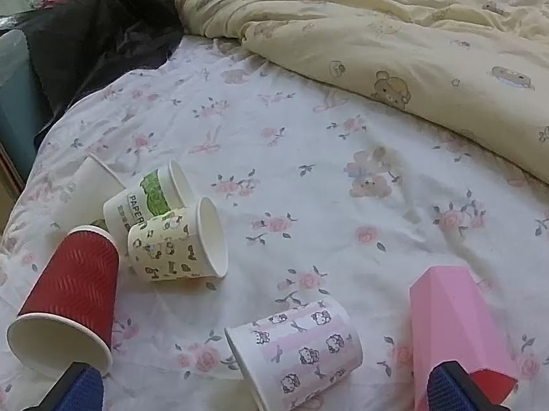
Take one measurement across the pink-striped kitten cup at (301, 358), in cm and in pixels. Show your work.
True size ≈ 5.6 cm
Edge pixels: (279, 313), (318, 393)
Size in pixels = sqrt((318 - 279)^2 + (393 - 313)^2) = 89 px
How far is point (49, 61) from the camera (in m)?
0.60
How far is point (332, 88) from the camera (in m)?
0.55
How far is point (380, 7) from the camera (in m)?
0.62
